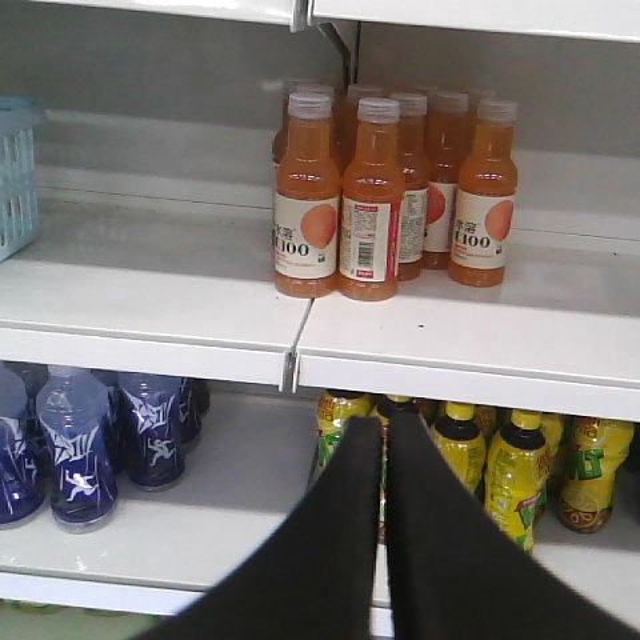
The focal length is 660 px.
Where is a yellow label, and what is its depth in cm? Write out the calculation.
Pixel: (515, 476)
Opposite edges: (486, 486), (539, 497)
Size in the image = sqrt((539 - 486)**2 + (497 - 486)**2) = 54 px
Physical size ~ 5.7 cm
Depth = focal length * physical size / size in the image = 660 * 5.7 / 54 = 69.7 cm
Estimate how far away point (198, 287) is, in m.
0.686
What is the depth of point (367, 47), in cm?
80.5
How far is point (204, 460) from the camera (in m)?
0.896
